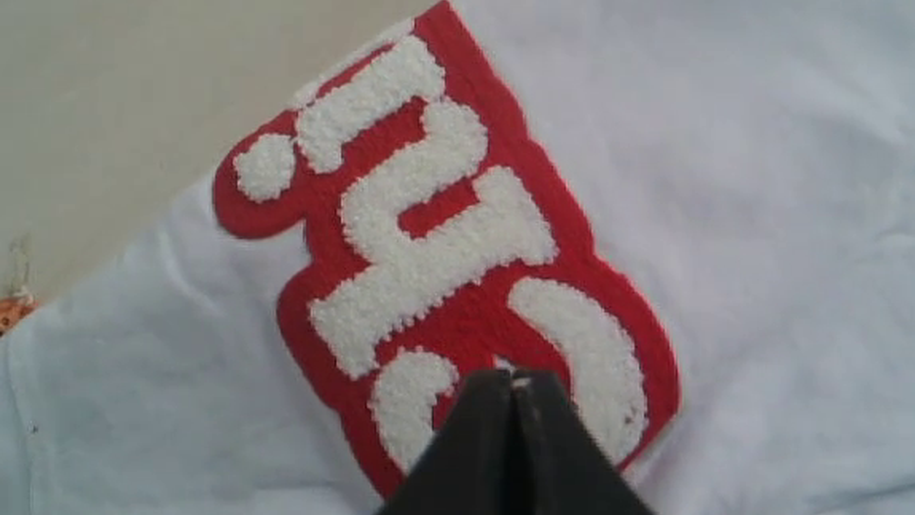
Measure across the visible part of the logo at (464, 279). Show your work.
Actual size ≈ 8.7 cm
Edges: (309, 381), (578, 205)
Apparent size = sqrt((578 - 309)^2 + (381 - 205)^2) = 321 px
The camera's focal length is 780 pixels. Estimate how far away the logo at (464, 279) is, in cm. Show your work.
Depth = focal length * actual size / apparent size = 780 * 8.7 / 321 = 21.1 cm
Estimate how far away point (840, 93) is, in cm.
20.6
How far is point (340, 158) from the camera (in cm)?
21.3
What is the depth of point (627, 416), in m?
0.196
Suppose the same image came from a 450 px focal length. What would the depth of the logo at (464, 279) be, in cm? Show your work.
Depth = focal length * actual size / apparent size = 450 * 8.7 / 321 = 12.2 cm
